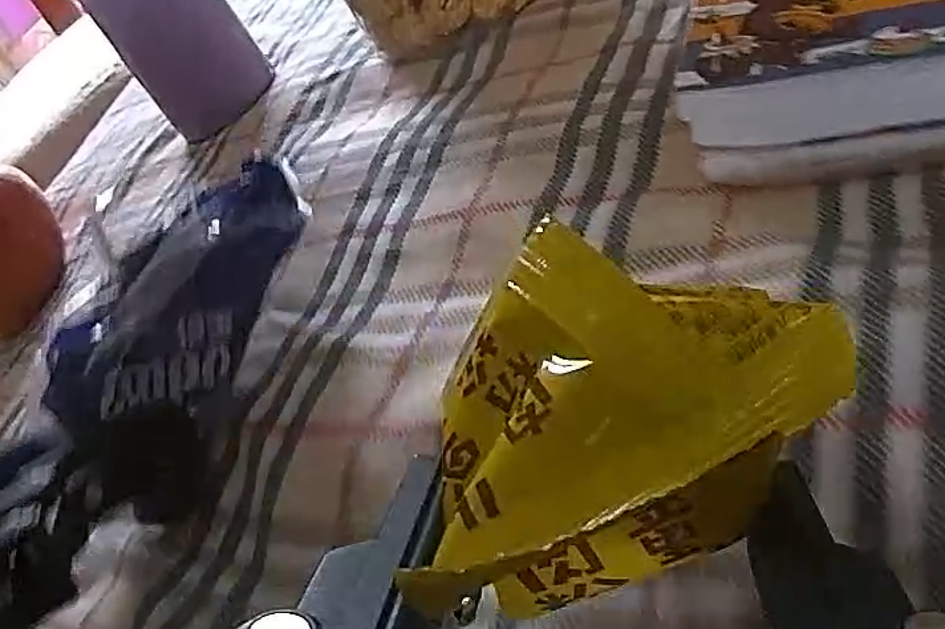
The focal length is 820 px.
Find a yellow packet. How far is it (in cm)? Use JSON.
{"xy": [613, 419], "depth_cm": 9.4}
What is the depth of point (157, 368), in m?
0.177
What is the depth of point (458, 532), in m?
0.091
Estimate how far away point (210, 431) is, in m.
0.210
